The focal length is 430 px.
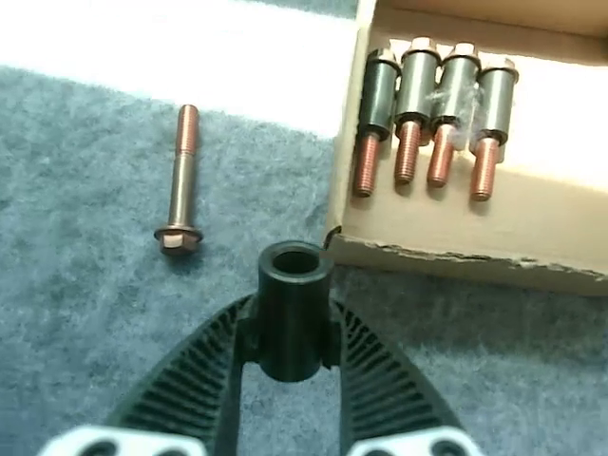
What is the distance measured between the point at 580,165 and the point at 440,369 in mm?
126

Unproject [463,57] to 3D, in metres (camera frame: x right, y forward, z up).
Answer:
(0.072, 0.210, 0.083)

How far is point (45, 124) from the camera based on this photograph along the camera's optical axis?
8.17 inches

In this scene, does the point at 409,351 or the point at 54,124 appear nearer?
the point at 409,351

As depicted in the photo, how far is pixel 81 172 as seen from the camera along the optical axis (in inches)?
7.92

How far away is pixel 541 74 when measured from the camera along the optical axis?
231 mm

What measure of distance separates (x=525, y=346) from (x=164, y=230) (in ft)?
0.542

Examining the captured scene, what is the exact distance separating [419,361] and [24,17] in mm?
264

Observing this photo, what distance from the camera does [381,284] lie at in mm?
194

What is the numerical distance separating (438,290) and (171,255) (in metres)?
0.120

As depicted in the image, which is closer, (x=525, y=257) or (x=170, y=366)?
(x=170, y=366)

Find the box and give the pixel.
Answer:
(456,251)

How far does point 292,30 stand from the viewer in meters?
0.232

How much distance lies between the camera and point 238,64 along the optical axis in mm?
224

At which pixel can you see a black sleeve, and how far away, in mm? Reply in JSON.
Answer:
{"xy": [295, 308], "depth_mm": 107}

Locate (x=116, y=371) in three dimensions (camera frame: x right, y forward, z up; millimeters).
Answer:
(-82, 177, -59)

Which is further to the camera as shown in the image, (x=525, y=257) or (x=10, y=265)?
(x=10, y=265)

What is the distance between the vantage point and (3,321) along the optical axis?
0.591ft

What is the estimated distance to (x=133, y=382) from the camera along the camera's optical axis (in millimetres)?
176
